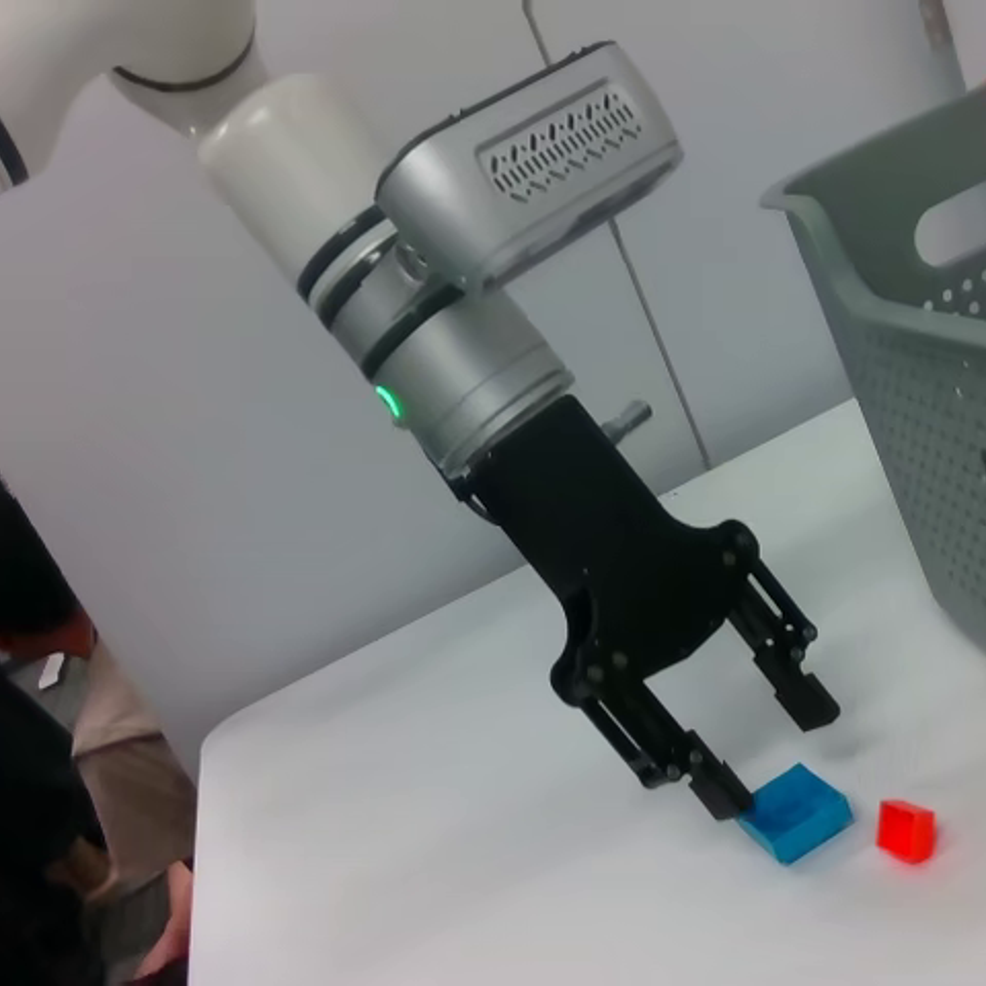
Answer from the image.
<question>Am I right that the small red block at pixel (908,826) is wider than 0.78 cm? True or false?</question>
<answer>True.</answer>
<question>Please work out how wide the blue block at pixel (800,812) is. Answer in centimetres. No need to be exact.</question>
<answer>3 cm.</answer>
